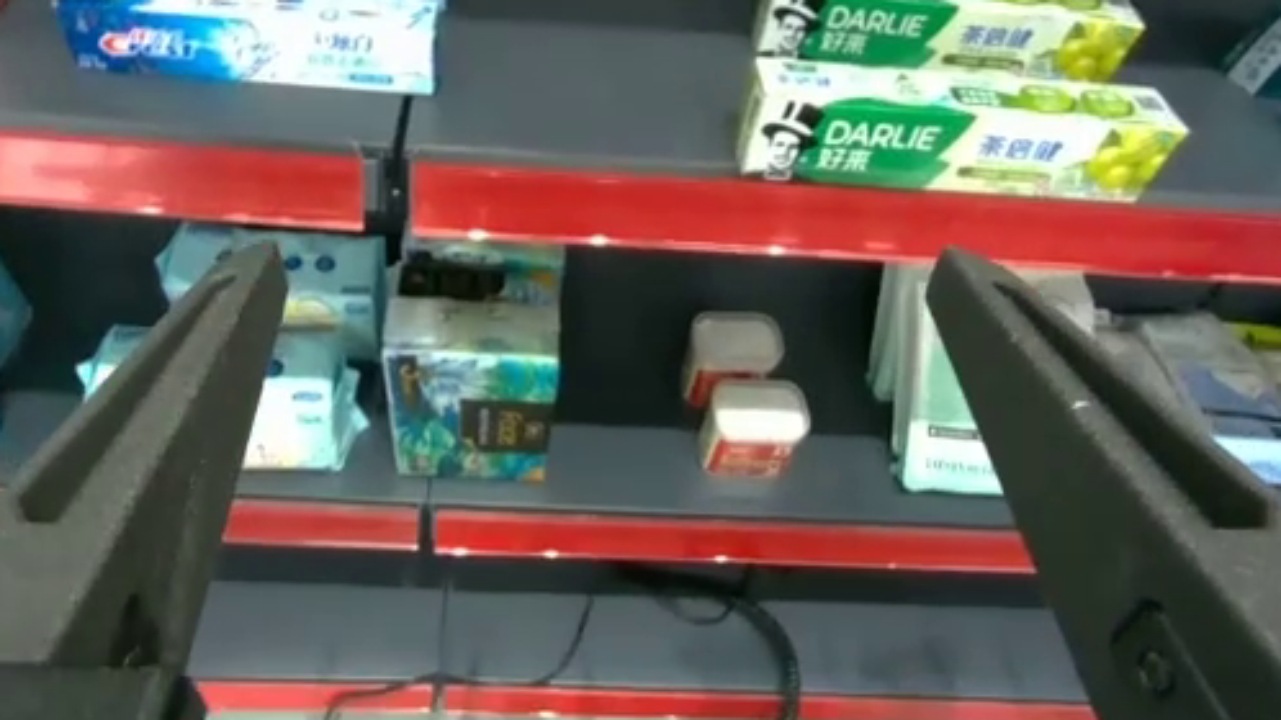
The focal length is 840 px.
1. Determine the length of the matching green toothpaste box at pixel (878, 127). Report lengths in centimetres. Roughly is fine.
22 cm
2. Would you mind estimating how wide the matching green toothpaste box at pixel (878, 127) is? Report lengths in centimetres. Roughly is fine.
6 cm
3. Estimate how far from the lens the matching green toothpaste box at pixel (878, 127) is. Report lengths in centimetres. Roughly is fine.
43 cm
